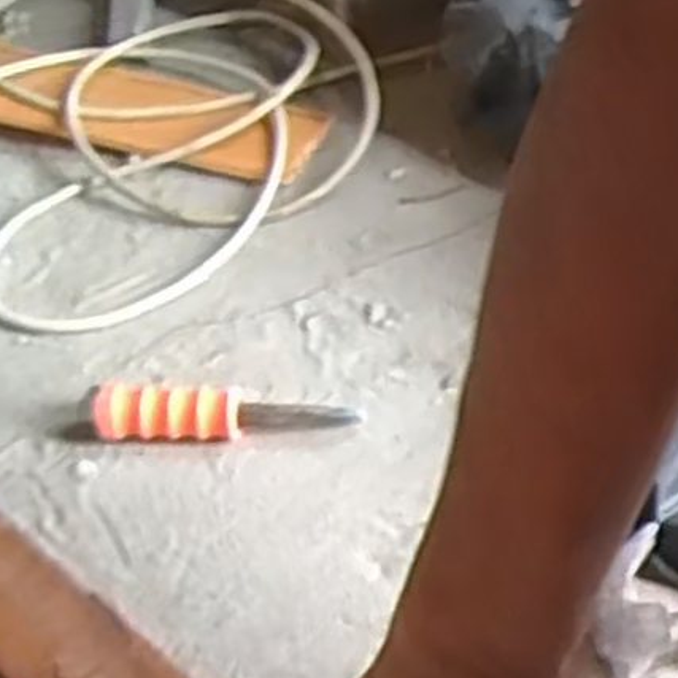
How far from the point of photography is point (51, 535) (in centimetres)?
69.8

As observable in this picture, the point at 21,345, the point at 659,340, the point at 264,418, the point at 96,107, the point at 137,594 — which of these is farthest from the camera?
the point at 96,107

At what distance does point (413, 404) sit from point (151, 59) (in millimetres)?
444

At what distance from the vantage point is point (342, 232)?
2.894 ft

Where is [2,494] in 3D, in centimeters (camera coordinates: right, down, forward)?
(-20.1, 9.3, 72.4)

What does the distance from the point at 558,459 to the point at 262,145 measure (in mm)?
607

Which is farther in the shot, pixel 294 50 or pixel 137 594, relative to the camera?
pixel 294 50

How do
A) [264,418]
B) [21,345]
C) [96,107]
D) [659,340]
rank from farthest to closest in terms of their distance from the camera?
[96,107] → [21,345] → [264,418] → [659,340]

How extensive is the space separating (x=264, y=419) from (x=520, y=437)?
38.4 cm

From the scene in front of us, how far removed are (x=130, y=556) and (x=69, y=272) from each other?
10.37 inches

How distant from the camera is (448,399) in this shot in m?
0.75

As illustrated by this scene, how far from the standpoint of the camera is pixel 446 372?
0.78 metres

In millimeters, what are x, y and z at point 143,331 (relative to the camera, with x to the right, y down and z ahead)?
(-134, -5, 825)

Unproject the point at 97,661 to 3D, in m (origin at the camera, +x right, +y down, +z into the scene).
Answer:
(-0.106, 0.142, 0.530)

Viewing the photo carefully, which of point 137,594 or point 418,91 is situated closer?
point 137,594

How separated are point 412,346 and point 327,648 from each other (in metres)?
0.23

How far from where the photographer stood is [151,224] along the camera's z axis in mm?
893

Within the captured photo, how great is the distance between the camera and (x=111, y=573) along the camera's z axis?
0.68m

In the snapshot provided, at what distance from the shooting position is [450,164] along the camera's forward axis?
93.1cm

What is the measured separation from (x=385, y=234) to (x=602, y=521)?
53.4 centimetres

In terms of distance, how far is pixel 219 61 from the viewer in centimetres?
102.3

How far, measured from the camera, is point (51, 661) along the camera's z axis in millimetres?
530

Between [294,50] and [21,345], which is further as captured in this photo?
[294,50]
